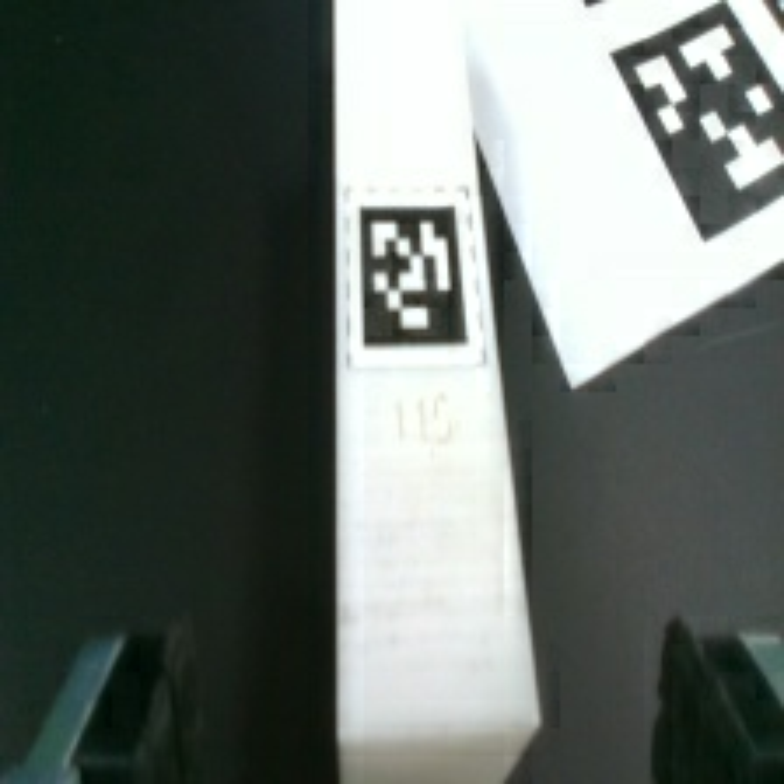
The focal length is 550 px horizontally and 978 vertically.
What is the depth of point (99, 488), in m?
0.12
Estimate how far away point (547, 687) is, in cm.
11.6
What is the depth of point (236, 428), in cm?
13.1
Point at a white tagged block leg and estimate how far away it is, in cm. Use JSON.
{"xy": [435, 684], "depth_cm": 8.2}
